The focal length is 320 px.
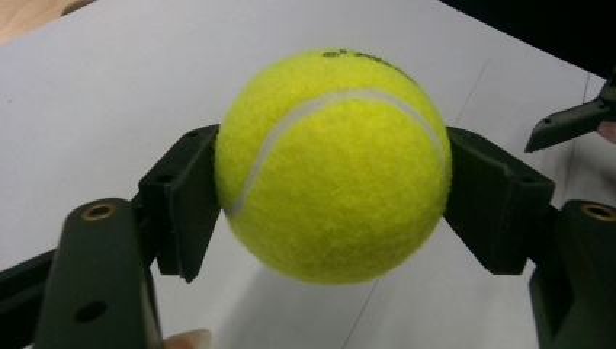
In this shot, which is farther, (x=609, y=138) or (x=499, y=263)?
(x=609, y=138)

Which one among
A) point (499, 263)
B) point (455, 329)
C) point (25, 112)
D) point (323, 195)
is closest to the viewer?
point (323, 195)

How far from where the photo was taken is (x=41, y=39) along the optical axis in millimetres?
231

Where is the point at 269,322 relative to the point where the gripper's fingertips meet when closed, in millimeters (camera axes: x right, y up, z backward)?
(-24, -79, -51)

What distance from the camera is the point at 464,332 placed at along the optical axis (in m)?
0.173

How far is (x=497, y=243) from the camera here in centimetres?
8.0

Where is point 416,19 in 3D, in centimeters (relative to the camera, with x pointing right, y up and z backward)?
(11.3, 16.2, -32.8)

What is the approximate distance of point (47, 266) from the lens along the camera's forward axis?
0.065 meters

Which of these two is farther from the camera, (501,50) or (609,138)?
(501,50)

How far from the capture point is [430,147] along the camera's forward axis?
0.220ft

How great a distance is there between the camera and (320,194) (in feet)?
0.200

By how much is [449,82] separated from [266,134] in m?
0.270

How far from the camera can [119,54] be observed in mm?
235

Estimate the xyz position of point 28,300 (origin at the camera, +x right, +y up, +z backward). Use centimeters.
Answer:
(-5.5, -2.5, -6.2)

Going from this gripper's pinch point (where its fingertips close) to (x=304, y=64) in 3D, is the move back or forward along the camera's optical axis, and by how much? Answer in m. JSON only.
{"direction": "back", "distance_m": 0.040}

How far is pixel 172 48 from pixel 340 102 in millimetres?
234

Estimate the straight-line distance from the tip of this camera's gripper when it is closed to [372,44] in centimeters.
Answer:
22.6

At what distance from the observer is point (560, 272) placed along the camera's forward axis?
6.9cm

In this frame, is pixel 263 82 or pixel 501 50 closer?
pixel 263 82

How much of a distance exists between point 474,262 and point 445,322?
0.045m

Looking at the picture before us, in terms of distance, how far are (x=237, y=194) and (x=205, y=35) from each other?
9.30 inches

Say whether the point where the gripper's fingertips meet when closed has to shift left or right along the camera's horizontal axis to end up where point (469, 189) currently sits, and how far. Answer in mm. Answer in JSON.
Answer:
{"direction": "right", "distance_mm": 41}

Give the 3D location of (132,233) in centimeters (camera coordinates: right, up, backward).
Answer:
(-3.7, -1.2, -6.5)

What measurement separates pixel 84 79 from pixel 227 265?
168 mm

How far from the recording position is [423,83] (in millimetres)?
275

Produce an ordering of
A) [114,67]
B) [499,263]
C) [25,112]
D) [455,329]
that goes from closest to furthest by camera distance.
[499,263]
[455,329]
[25,112]
[114,67]

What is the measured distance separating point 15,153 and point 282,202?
0.205 m
